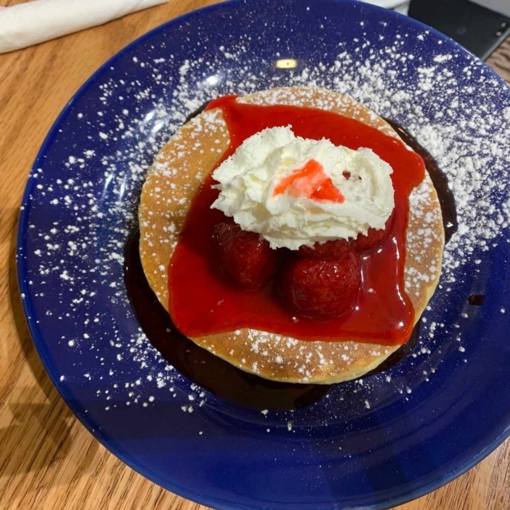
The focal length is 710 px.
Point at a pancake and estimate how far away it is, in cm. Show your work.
Location: (259, 344)
Edges: (161, 152), (400, 346)
Size in pixels = √((400 - 161)² + (346 - 152)²) = 308 px
Real size ≈ 13.6 cm
Depth = focal length · real size / size in pixels = 710 · 13.6 / 308 = 31.4 cm
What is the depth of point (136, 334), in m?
0.319
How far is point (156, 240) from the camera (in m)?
0.314
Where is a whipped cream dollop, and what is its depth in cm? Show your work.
Location: (304, 189)
Edges: (213, 178), (393, 196)
Size in pixels = √((393 - 213)² + (196 - 178)²) = 181 px
Real size ≈ 7.0 cm
Depth = focal length · real size / size in pixels = 710 · 7.0 / 181 = 27.5 cm
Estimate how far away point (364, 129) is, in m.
0.327
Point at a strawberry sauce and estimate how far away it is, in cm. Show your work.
Location: (264, 306)
Edges: (172, 318), (423, 167)
Size in pixels = √((423 - 172)² + (318 - 167)²) = 293 px
Real size ≈ 12.6 cm
Depth = focal length · real size / size in pixels = 710 · 12.6 / 293 = 30.5 cm
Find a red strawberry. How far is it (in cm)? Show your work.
Location: (321, 285)
Edges: (280, 291), (360, 280)
Size in pixels = √((360 - 280)² + (291 - 280)²) = 81 px
Real size ≈ 3.2 cm
Depth = focal length · real size / size in pixels = 710 · 3.2 / 81 = 28.0 cm
